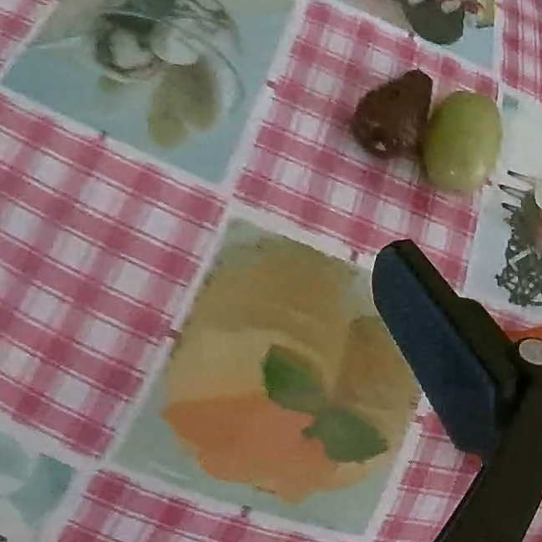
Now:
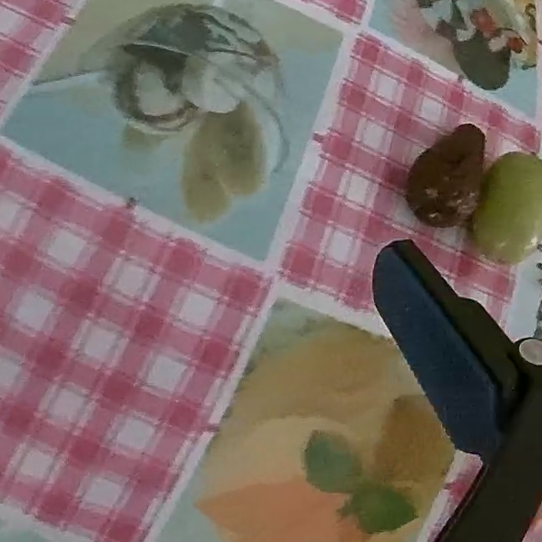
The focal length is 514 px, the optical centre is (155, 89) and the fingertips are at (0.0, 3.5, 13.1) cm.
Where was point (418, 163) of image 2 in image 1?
[363, 102]
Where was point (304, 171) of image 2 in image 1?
[257, 111]
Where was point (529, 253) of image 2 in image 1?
[483, 183]
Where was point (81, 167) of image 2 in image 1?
[64, 108]
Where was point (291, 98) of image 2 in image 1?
[246, 52]
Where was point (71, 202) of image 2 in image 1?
[55, 135]
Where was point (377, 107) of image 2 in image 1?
[327, 59]
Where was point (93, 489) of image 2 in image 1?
[63, 390]
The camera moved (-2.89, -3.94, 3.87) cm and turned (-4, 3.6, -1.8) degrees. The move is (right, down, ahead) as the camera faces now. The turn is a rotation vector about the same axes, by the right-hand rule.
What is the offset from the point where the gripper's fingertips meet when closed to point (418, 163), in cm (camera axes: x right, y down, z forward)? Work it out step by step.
Match in image 1: (363, 102)
Lens distortion: too large to triangulate
Estimated depth ≈ 19.6 cm
Right of the camera ≈ 11.1 cm
Down from the camera ≈ 3.1 cm
From the fingertips = (right, down, depth) - fingertips = (11.1, 3.1, 19.6) - (0.0, 3.5, 13.1) = (11.1, -0.4, 6.5) cm
Between the fingers? no
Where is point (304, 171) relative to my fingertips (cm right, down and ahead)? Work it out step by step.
Match in image 1: (257, 111)
Lens distortion: small
With the camera's turn undone = (257, 111) rotated by (4, -3.6, 1.8) degrees = (224, 78)
Shift in y = 78 - 171 = -93 px
Pixels from centre = 78 - 89 = -11 px
Depth = (focal length × move down - pixels from centre × move ahead) / shift = (514 × (-3.94) - (-11) × 3.87) / (-93) = (-2025.16 - (-42.57)) / (-93) = -1982.59 / (-93) = 21.3 cm
Right of the camera ≈ 6.4 cm
Down from the camera ≈ 3.6 cm
From the fingertips = (right, down, depth) - fingertips = (6.4, 3.6, 21.3) - (0.0, 3.5, 13.1) = (6.4, 0.1, 8.2) cm
Between the fingers? no
